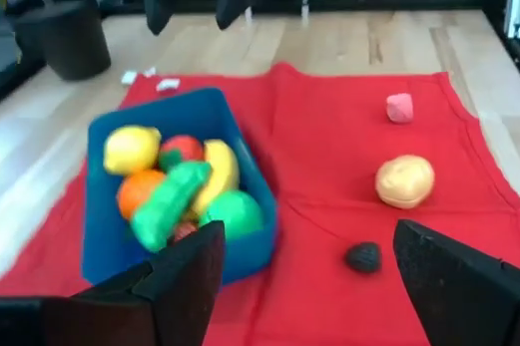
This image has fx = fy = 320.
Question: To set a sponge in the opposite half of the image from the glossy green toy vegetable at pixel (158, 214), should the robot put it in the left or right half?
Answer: right

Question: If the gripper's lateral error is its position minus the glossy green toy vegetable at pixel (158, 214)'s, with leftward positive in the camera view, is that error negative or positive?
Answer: negative

